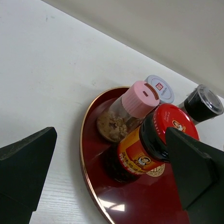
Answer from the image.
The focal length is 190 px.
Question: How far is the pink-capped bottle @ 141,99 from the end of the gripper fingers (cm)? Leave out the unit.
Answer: 11.8

